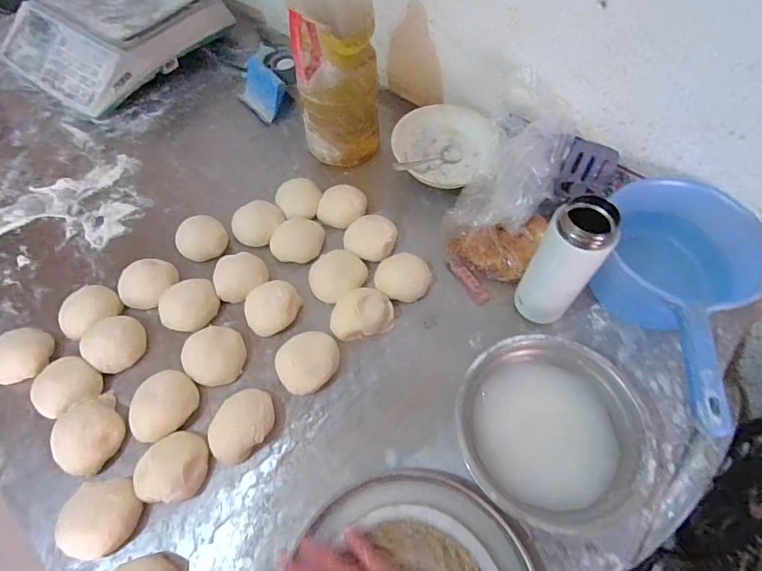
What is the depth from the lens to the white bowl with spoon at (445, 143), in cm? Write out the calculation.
Edge pixels: (390, 141), (496, 141)
Actual size across the view ≈ 16.8 cm
Size in pixels = 496 - 390 = 106 px
Focal length ≈ 430 px
Distance = focal length * actual size / size in pixels = 430 * 16.8 / 106 = 68.2 cm
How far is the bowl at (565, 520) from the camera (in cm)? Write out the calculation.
Edge pixels: (458, 439), (657, 440)
Actual size across the view ≈ 21.2 cm
Size in pixels = sqrt((657 - 458)^2 + (440 - 439)^2) = 199 px
Distance = focal length * actual size / size in pixels = 430 * 21.2 / 199 = 45.8 cm
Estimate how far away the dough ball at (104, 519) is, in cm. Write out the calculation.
Edge pixels: (57, 519), (140, 519)
Actual size across the view ≈ 8.4 cm
Size in pixels = 140 - 57 = 83 px
Distance = focal length * actual size / size in pixels = 430 * 8.4 / 83 = 43.5 cm
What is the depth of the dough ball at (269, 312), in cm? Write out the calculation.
Edge pixels: (247, 324), (299, 295)
Actual size across the view ≈ 7.7 cm
Size in pixels = sqrt((299 - 247)^2 + (324 - 295)^2) = 60 px
Distance = focal length * actual size / size in pixels = 430 * 7.7 / 60 = 55.2 cm
